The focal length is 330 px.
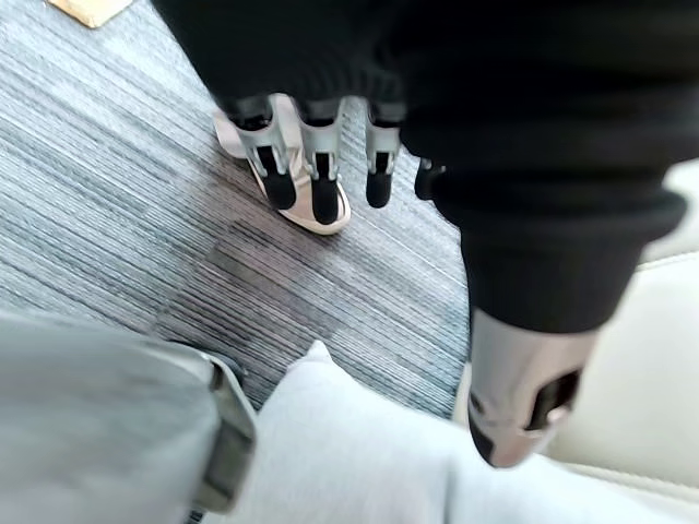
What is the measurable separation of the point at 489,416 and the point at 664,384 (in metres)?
0.269

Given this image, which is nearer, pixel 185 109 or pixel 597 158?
pixel 597 158

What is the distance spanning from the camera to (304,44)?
0.062 metres

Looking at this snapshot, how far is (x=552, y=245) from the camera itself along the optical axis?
5.5cm

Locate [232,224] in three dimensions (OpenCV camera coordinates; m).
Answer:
(-0.187, -0.068, 0.490)

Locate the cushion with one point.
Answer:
[360, 457]

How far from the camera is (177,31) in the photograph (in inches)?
2.54

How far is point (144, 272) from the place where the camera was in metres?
0.447

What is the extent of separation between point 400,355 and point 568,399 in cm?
46.6

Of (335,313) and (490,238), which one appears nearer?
(490,238)

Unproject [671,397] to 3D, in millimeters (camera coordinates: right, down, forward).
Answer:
(232, 95, 244)

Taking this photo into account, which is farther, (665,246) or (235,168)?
(235,168)

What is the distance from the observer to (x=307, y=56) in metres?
0.065

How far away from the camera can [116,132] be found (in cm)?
47.5

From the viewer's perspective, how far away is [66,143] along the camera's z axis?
455mm

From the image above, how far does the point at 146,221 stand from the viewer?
46.2 centimetres

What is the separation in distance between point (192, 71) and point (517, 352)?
0.644 metres

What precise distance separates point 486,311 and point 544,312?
0.011 metres
